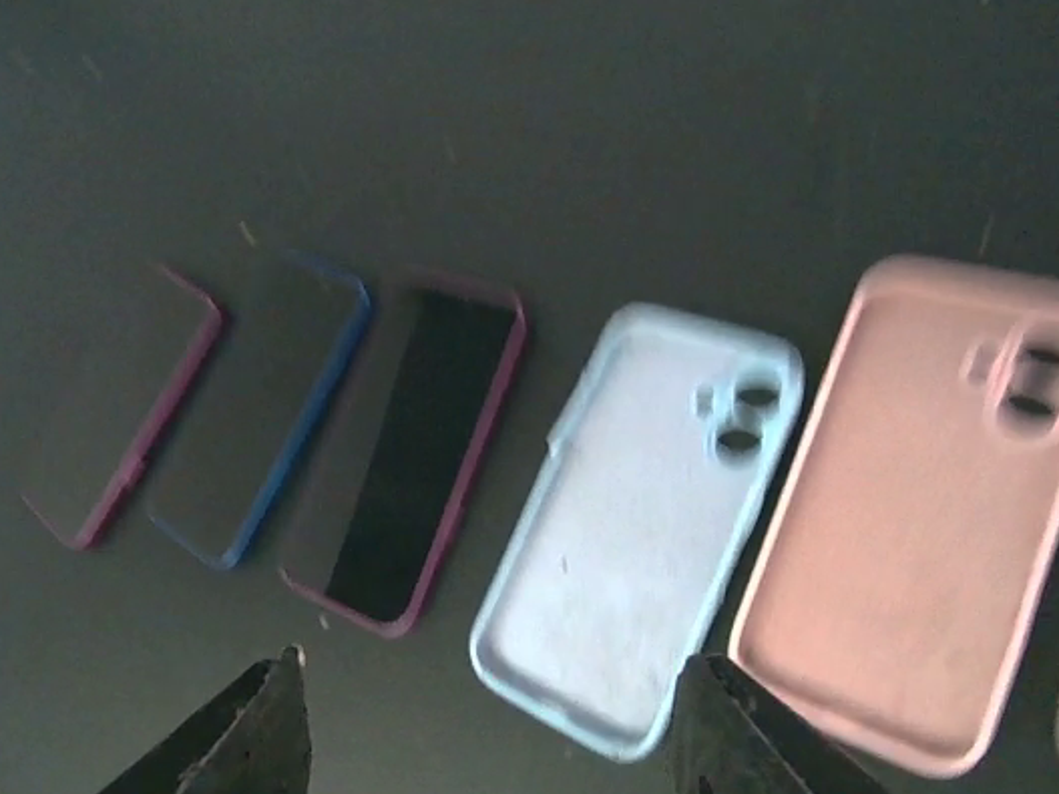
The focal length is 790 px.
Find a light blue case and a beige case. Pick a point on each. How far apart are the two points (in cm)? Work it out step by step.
Light blue case: pixel (644, 503), depth ≈ 29.1 cm
Beige case: pixel (885, 618), depth ≈ 24.7 cm
Gap in the image plane ≈ 7.4 cm
Depth gap = 29.1 − 24.7 = 4.4 cm
Total distance = √(gap in the image plane² + depth gap²) = √(7.4² + 4.4²) = 8.6 cm
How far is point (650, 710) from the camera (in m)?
0.270
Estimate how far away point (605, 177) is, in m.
0.341
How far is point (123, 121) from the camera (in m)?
0.500
